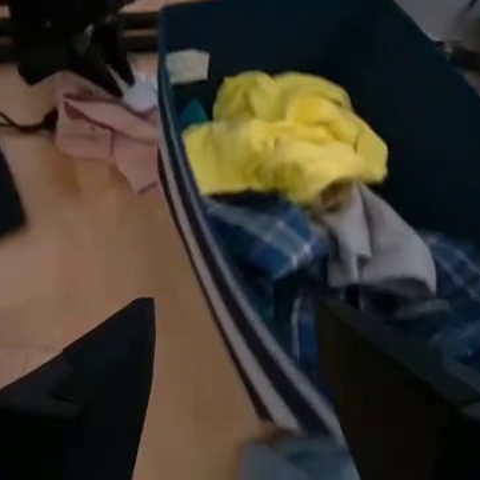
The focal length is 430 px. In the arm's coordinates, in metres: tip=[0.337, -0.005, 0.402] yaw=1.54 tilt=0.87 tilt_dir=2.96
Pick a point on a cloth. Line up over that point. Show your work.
Cloth: at (291, 458)
Where the gripper would land: (137, 439)
Offset right in the picture ~ 0.142 m
Offset up in the picture ~ -0.020 m
Picture right, in the arm's axes = (cos(yaw), sin(yaw)) = (cos(1.54), sin(1.54)) = (0.031, 1.000)
Picture up, in the arm's axes = (-sin(yaw), cos(yaw)) = (-1.000, 0.031)
Move = offset right * picture right + offset up * picture up = 0.142 * (0.031, 1.000) + (-0.020) * (-1.000, 0.031) = (0.024, 0.141) m
Goal = tip + move = (0.337, -0.005) + (0.024, 0.141) = (0.361, 0.136) m
Length of the move = sqrt(0.024**2 + 0.141**2) = 0.143 m
Lined up before the move (within 0.02 m)? 0.143 >= 0.02, so no
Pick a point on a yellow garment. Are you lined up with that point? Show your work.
Yellow garment: at (278, 134)
Where the gripper would land: (137, 439)
Offset right in the picture ~ 0.111 m
Offset up in the picture ~ 0.269 m
Picture right, in the arm's axes = (cos(yaw), sin(yaw)) = (cos(1.54), sin(1.54)) = (0.031, 1.000)
Picture up, in the arm's axes = (-sin(yaw), cos(yaw)) = (-1.000, 0.031)
Move = offset right * picture right + offset up * picture up = 0.111 * (0.031, 1.000) + 0.269 * (-1.000, 0.031) = (-0.266, 0.119) m
Goal = tip + move = (0.337, -0.005) + (-0.266, 0.119) = (0.071, 0.114) m
Length of the move = sqrt((-0.266)**2 + 0.119**2) = 0.291 m
Lined up (within 0.02 m)? 0.291 >= 0.02, so no
